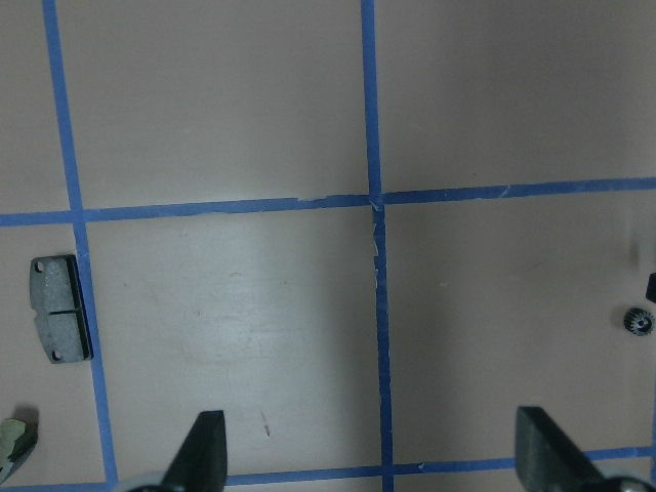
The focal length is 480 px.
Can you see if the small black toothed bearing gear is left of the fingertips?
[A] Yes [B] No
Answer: B
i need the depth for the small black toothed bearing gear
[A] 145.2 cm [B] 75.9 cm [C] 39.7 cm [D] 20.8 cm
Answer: C
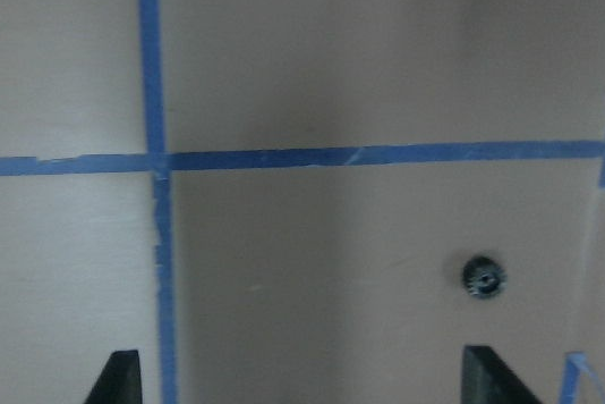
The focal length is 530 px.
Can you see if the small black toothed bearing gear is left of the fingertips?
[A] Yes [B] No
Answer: B
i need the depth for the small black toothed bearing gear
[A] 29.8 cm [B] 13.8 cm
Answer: A
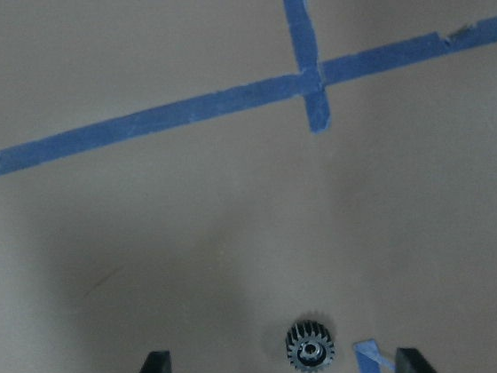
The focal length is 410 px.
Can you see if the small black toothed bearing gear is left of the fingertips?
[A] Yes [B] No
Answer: B
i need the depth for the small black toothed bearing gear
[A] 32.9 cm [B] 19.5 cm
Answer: B
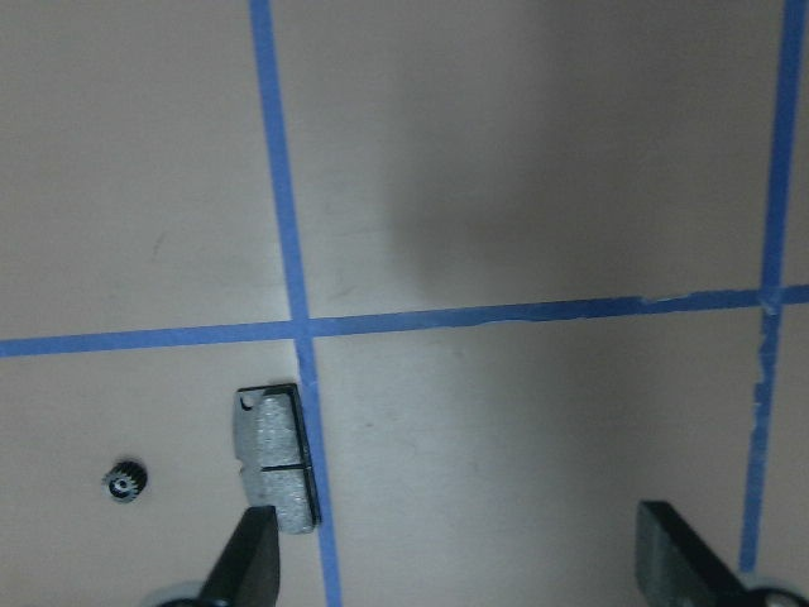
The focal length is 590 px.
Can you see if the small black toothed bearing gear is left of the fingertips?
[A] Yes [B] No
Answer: A
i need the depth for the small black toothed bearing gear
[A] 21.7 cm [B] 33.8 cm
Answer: B
